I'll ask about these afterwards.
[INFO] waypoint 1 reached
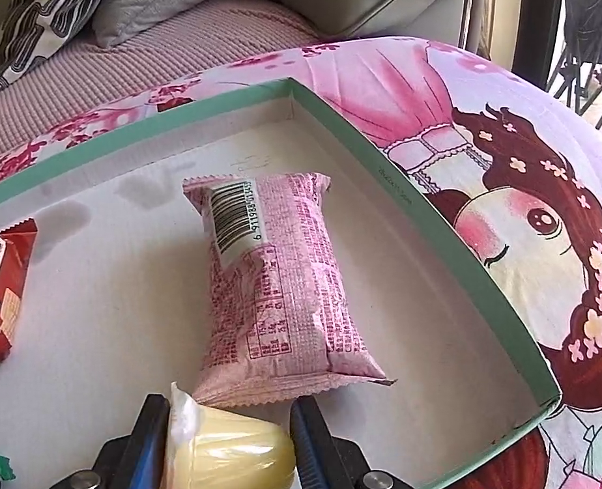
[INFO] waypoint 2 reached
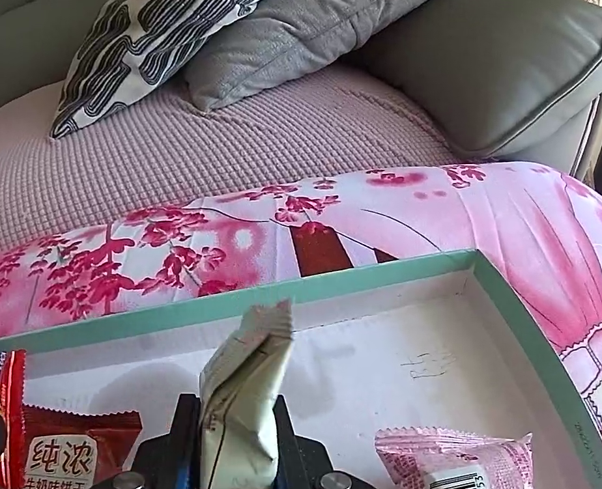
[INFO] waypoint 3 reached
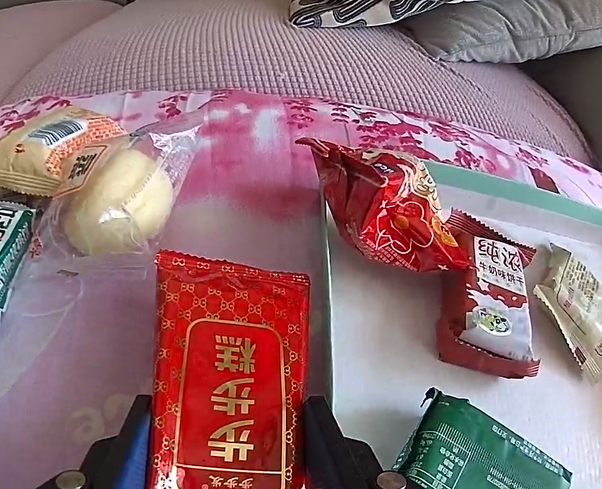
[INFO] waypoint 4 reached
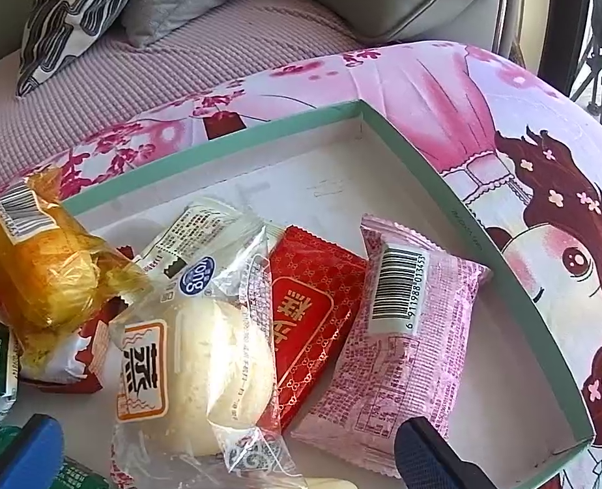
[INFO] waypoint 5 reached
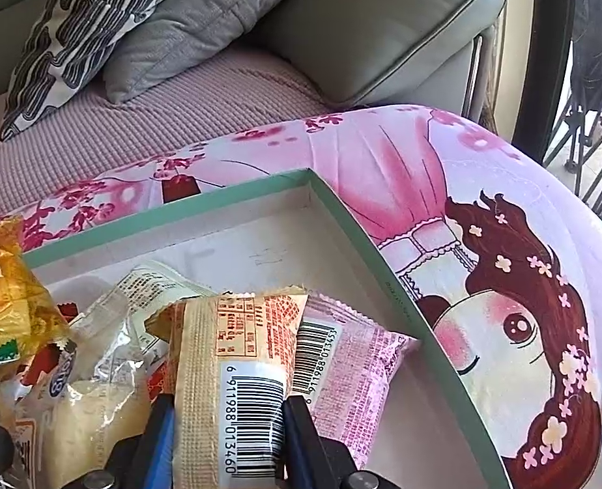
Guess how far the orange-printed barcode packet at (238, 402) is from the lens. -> Around 0.11 m.
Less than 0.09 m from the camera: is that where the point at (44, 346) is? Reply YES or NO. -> NO.
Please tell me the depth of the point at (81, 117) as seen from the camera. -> Around 0.41 m.
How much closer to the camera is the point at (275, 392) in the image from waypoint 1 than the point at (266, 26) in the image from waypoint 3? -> 0.29 m.
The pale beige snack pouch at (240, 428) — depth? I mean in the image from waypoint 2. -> Around 0.08 m.
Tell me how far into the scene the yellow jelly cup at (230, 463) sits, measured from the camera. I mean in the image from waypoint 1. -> Around 0.09 m.
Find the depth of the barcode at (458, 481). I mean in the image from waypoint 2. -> Around 0.10 m.
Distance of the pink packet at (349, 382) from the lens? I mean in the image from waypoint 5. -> Around 0.14 m.
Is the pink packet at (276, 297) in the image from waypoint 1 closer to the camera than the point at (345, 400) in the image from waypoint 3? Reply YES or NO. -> YES.
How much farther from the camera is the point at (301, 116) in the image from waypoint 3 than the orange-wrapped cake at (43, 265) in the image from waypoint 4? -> 0.15 m.
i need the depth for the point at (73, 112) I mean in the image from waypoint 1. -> Around 0.32 m.
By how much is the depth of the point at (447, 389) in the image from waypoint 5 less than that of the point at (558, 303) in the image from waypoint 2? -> 0.04 m.
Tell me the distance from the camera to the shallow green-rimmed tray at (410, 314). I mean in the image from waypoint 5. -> Around 0.19 m.
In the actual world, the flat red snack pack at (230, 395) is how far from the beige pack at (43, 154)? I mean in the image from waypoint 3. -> Around 0.15 m.
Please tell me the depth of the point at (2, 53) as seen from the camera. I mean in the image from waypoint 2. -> Around 0.59 m.
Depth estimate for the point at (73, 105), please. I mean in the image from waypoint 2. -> Around 0.36 m.
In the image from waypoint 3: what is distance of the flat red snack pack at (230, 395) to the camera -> Around 0.11 m.
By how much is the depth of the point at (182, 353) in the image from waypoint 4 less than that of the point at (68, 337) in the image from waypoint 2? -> 0.05 m.
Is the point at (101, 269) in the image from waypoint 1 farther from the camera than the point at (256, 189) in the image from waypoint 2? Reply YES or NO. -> NO.
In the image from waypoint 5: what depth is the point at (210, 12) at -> Around 0.42 m.
